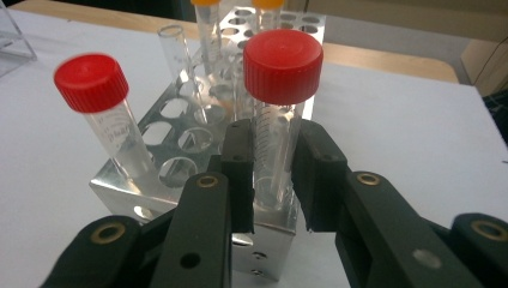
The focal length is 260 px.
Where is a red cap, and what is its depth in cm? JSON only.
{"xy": [283, 52], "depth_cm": 5.5}
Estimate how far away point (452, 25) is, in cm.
119.5
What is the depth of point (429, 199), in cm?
21.1
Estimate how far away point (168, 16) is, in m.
1.432
